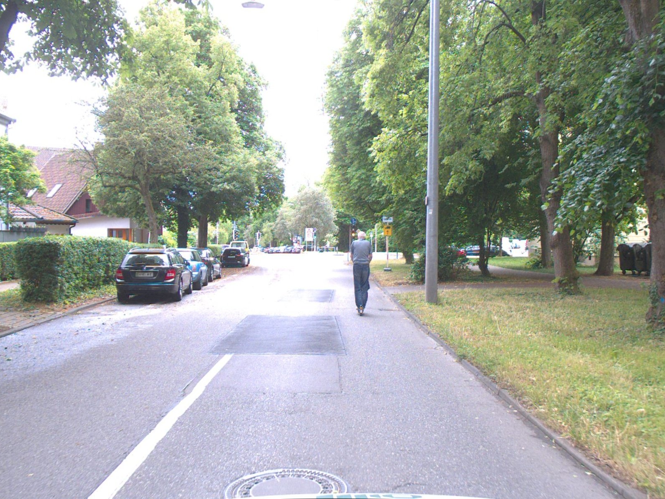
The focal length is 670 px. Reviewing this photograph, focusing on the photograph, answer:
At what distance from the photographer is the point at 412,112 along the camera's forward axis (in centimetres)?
2227

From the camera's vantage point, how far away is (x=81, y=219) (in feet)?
155

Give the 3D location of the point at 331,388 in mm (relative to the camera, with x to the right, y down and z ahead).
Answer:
(-14, 1462, 7443)

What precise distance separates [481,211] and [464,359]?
18891mm

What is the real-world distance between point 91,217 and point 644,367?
147 ft

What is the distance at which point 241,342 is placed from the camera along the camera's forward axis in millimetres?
10925

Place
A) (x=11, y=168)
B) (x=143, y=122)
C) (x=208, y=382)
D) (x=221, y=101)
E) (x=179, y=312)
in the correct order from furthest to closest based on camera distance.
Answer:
(x=221, y=101) → (x=143, y=122) → (x=11, y=168) → (x=179, y=312) → (x=208, y=382)

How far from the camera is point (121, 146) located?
2887 cm

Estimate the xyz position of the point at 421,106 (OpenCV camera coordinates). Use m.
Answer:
(2.98, -4.58, 22.46)

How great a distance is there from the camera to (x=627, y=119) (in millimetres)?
10921

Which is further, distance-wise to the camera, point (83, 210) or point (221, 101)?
point (83, 210)

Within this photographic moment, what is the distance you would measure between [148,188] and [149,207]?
0.93 meters

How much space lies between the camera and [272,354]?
9757mm

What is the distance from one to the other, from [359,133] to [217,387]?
88.3ft

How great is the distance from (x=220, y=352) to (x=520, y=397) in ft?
15.2

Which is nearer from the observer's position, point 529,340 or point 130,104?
point 529,340

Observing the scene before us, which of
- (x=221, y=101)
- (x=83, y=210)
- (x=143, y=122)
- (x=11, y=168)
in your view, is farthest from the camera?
(x=83, y=210)

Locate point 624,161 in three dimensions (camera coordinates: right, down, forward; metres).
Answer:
(4.58, -1.31, 10.53)

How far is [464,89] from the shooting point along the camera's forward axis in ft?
57.2

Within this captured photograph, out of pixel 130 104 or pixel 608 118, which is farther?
pixel 130 104

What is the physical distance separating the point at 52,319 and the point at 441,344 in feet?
27.4

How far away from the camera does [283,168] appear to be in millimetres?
47338

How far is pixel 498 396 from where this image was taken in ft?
23.5
